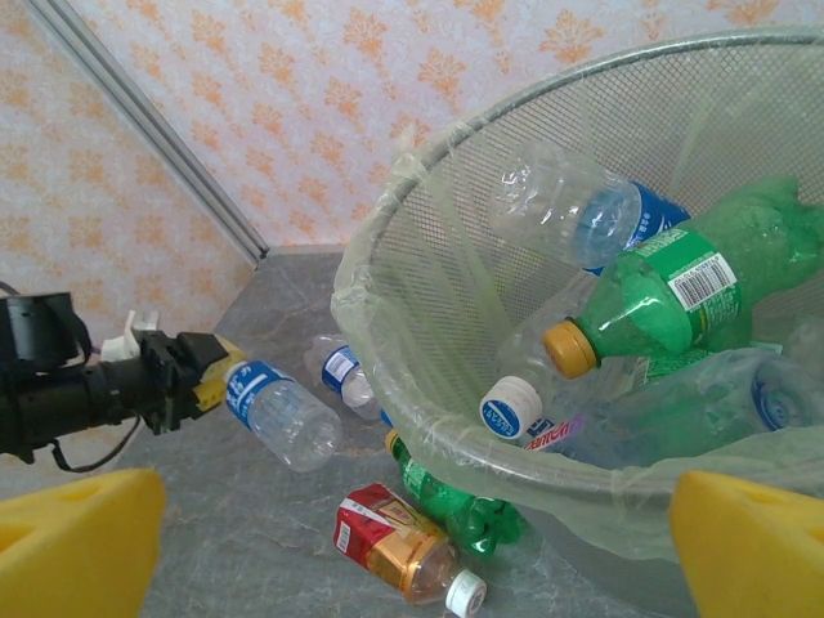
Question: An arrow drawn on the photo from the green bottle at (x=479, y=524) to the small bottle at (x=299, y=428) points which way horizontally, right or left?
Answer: left

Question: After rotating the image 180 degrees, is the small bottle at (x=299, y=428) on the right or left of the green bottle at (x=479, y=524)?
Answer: right

